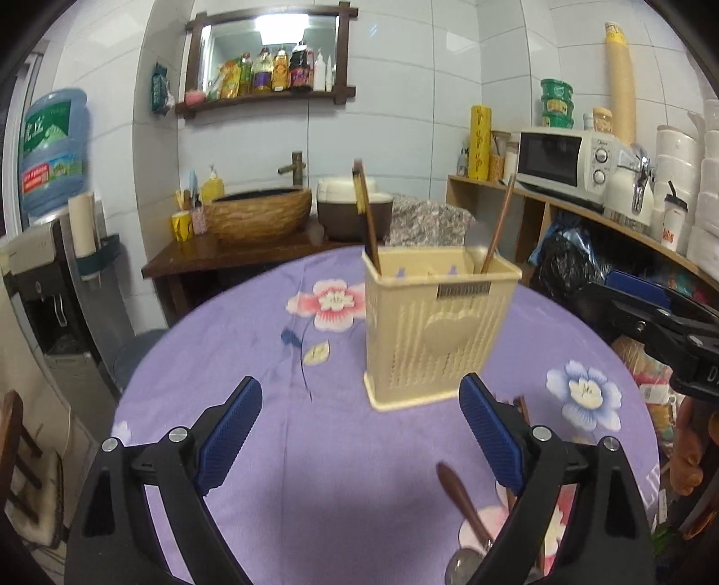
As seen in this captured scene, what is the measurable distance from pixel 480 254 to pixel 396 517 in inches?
10.34

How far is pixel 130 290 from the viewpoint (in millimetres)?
725

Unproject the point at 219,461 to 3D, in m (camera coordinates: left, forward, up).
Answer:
(0.043, 0.066, -0.049)

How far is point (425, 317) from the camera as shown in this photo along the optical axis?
22.3cm

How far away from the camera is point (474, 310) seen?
230 millimetres

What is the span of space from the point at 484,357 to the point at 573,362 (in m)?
0.21

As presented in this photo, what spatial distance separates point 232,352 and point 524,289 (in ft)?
1.89

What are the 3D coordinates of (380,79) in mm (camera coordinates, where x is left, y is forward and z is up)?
(-90, 945, 1004)

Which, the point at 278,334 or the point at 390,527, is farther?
the point at 278,334

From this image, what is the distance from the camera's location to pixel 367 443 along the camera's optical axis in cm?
24.2

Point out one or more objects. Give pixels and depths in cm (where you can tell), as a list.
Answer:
- water dispenser (50, 148)
- microwave (566, 161): 65.0 cm
- purple flowered cloth (225, 360): 33.3 cm
- rice cooker (351, 211)
- woven basin (261, 215): 73.7 cm
- cream utensil caddy (438, 329): 23.2 cm

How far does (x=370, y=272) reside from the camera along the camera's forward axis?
0.724ft

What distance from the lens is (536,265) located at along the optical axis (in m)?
0.77

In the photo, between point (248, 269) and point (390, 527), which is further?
point (248, 269)

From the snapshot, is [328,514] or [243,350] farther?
[243,350]

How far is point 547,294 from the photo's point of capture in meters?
0.70

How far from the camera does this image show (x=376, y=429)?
0.842ft

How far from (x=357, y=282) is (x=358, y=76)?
3.378 ft
